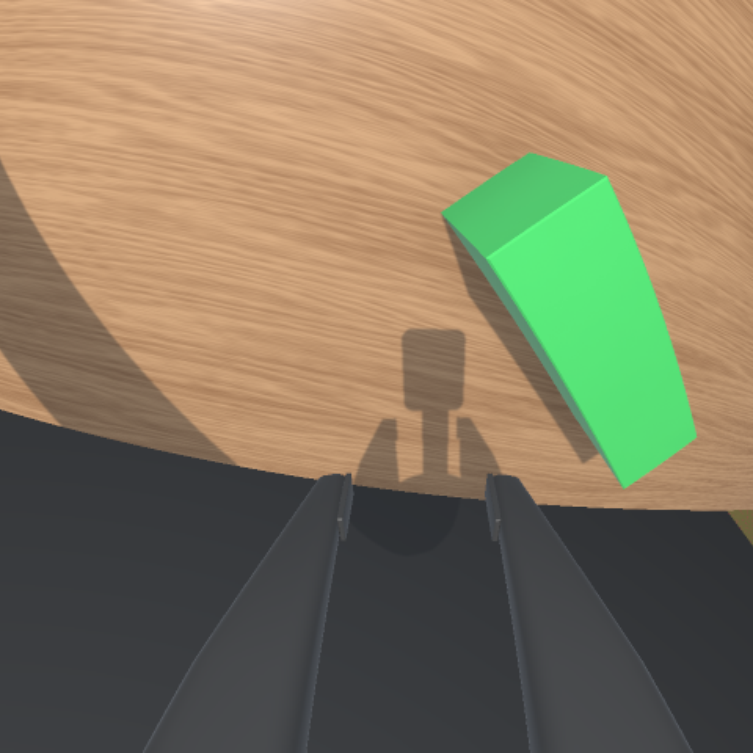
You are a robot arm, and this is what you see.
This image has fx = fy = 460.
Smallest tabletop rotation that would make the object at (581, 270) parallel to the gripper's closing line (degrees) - 55°
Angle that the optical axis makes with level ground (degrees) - 57°
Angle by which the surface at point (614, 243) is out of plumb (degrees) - 90°
